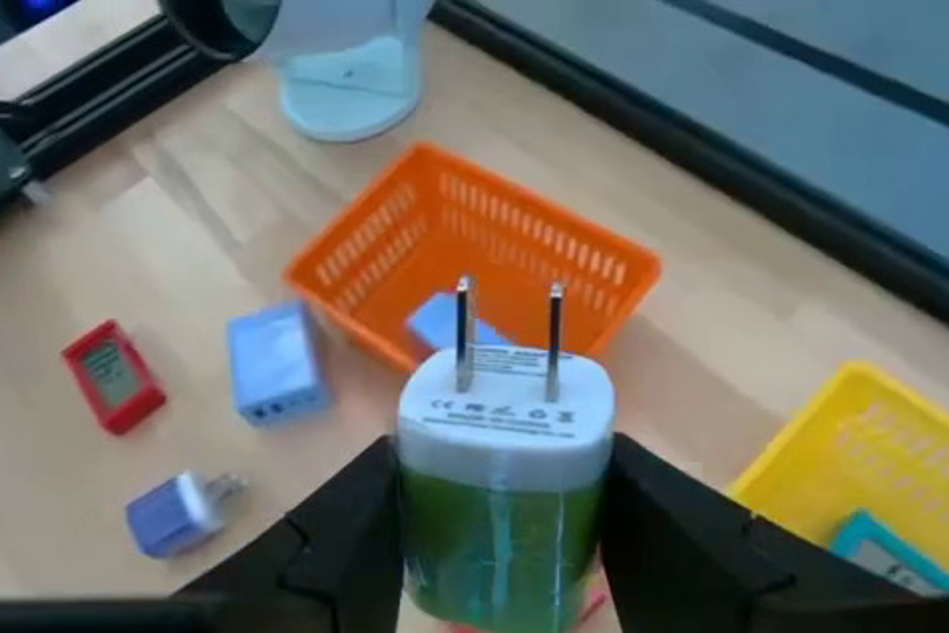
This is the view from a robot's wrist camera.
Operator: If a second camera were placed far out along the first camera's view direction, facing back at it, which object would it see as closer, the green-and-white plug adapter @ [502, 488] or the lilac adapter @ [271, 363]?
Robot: the lilac adapter
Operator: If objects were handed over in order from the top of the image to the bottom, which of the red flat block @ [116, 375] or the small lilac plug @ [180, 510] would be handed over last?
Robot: the small lilac plug
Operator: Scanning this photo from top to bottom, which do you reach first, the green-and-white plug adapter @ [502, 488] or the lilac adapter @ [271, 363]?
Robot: the lilac adapter
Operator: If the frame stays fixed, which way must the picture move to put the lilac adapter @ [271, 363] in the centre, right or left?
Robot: right
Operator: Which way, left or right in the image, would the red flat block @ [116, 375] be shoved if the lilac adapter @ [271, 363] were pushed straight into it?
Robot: left
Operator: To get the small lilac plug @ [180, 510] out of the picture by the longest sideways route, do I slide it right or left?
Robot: right
